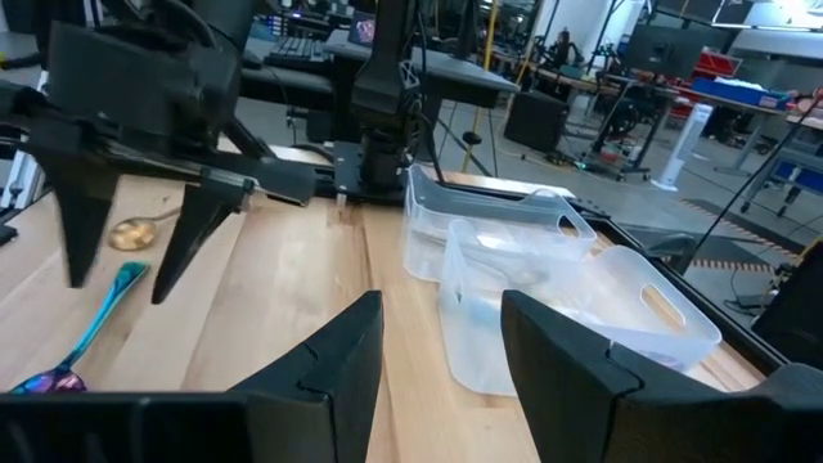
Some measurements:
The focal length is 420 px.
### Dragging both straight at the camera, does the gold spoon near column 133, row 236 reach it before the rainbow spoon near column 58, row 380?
no

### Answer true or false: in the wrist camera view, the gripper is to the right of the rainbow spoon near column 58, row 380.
true

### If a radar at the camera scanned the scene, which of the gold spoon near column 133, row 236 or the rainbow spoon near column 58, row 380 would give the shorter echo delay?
the rainbow spoon

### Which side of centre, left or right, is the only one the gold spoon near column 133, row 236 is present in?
left

